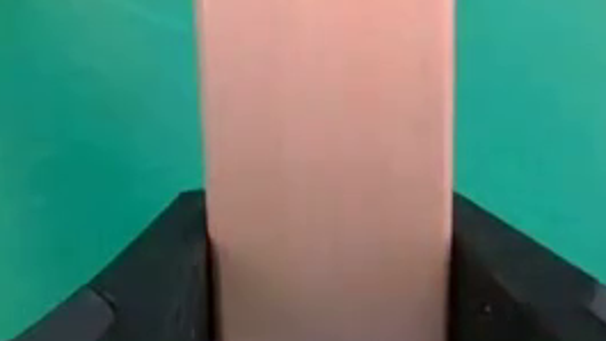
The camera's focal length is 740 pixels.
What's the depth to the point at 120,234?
26.3cm
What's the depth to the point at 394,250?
9.1cm
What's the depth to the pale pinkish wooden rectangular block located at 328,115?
8.7cm
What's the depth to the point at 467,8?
35.2cm
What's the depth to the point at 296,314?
9.4cm
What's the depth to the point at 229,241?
9.1cm
